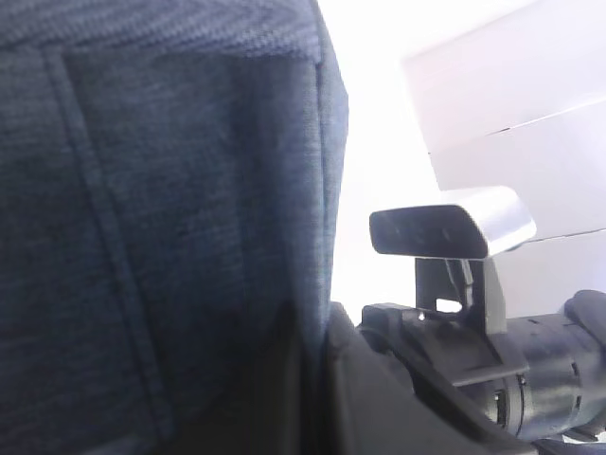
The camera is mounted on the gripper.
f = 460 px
Is the spot at <332, 388> less than 5 cm out from the lens? True or false?
Answer: false
Is the spot at <603, 258> less than 40 cm out from the lens? True or false?
Answer: false
Is the spot at <344, 431> less than 9.7 cm out from the lens? True or false?
Answer: true
Is the spot at <454, 120> less than 50 cm out from the lens? True or false?
Answer: false
Is the spot at <561, 117> less than 30 cm out from the lens? True or false?
Answer: false
Is the spot at <446, 101> less than 220 cm out from the lens? True or false?
Answer: true
